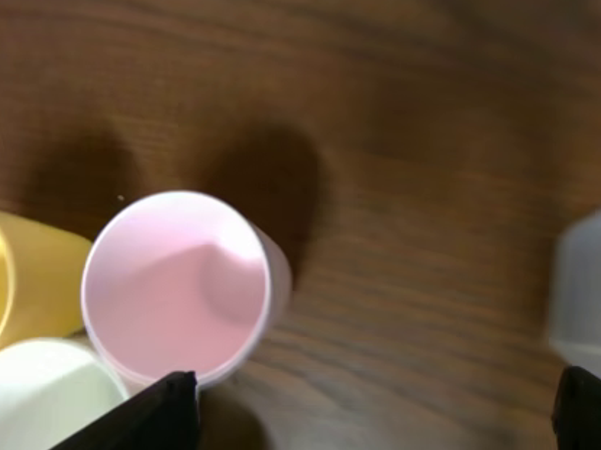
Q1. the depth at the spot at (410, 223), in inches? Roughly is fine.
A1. Approx. 10 inches

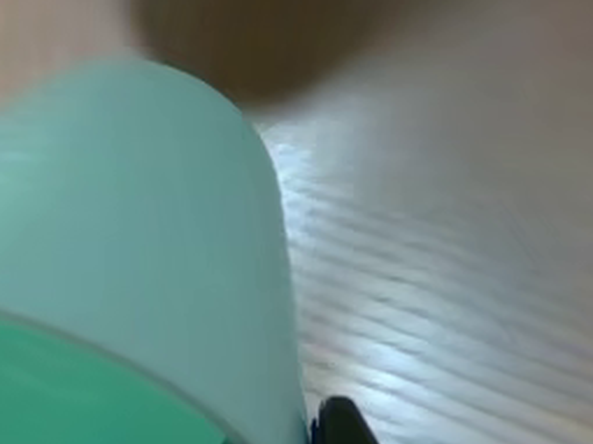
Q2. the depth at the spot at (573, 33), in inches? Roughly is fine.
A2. Approx. 7 inches

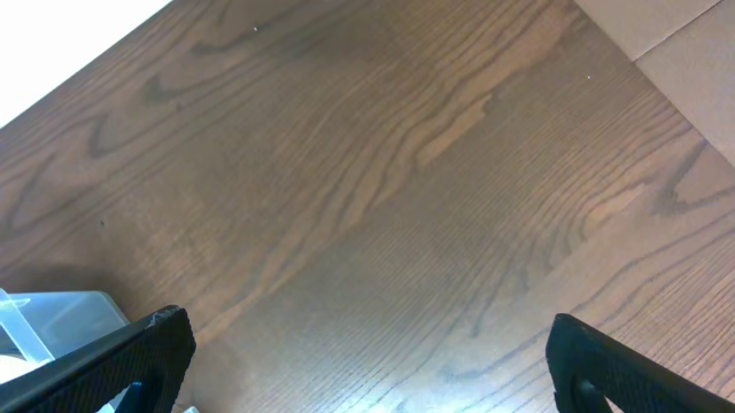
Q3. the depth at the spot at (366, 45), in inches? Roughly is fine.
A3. Approx. 17 inches

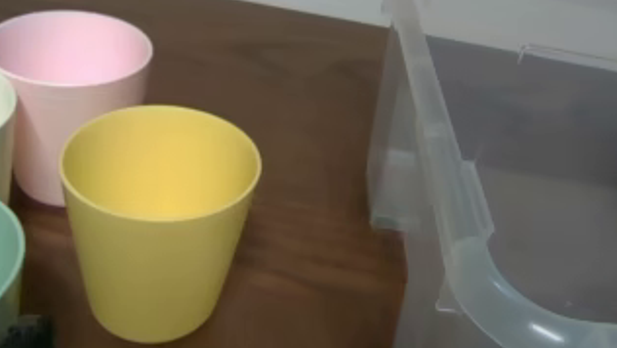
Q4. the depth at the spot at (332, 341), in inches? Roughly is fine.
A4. Approx. 12 inches

